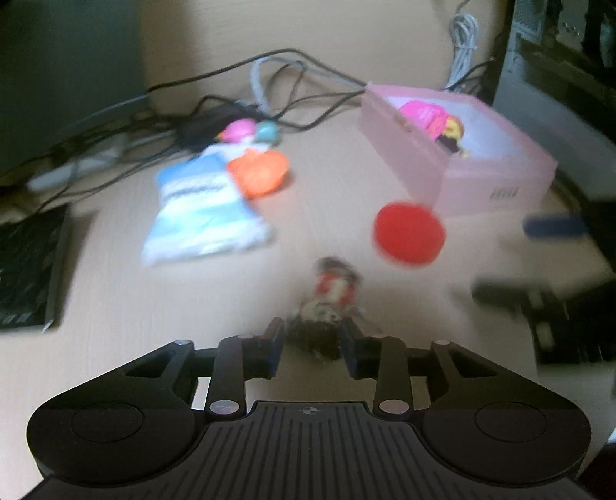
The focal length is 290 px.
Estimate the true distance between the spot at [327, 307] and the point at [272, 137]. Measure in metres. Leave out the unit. 0.228
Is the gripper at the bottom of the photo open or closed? The gripper is open, with a gap between its two fingers.
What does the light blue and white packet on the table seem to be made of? Soft plastic wrapping
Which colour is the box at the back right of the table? Pink
